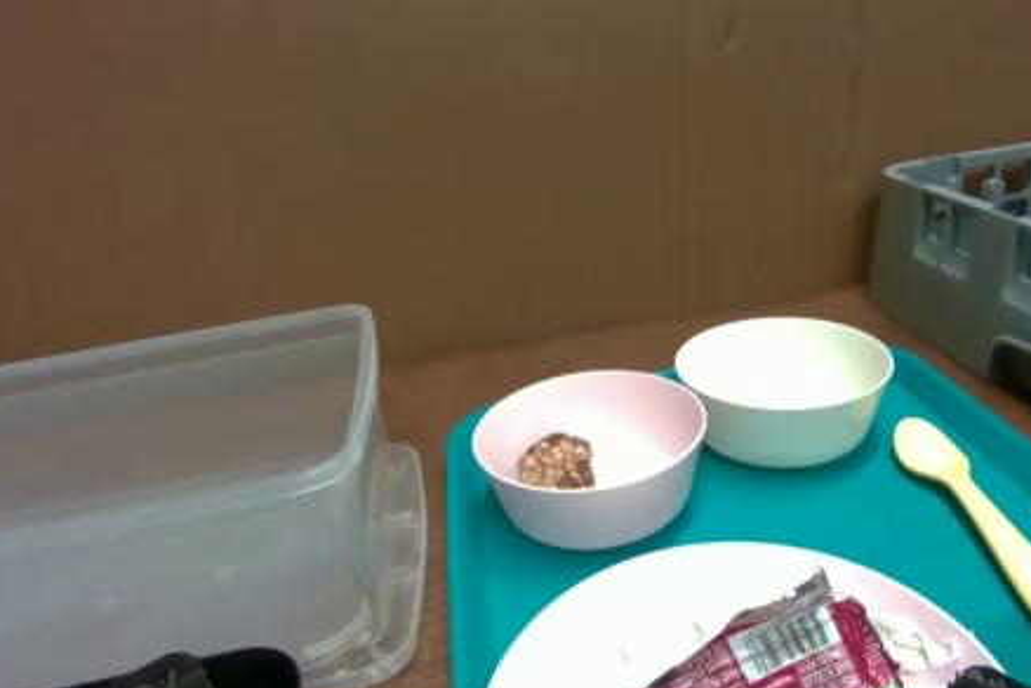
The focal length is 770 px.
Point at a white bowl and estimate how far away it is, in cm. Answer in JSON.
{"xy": [785, 375], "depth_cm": 47.5}
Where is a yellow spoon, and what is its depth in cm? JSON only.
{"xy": [933, 458], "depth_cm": 38.8}
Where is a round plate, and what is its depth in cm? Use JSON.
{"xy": [634, 620], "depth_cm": 30.8}
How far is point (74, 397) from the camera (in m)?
0.418
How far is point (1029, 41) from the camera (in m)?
0.570
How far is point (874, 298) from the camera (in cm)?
60.1
